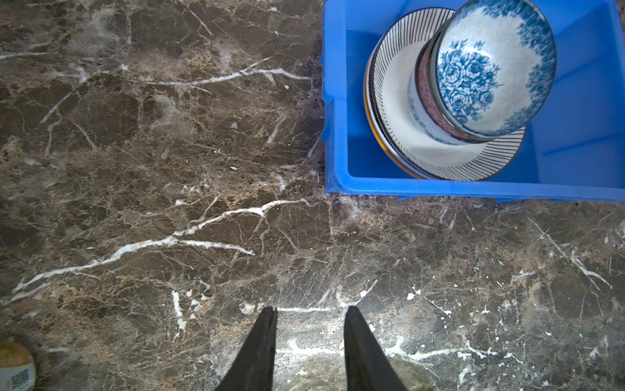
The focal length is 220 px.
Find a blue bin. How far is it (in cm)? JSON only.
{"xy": [567, 163], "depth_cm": 30.0}
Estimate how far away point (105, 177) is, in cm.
23.8
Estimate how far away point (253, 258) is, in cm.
25.4
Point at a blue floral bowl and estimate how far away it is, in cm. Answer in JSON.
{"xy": [491, 67], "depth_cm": 23.6}
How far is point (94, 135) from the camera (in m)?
0.242
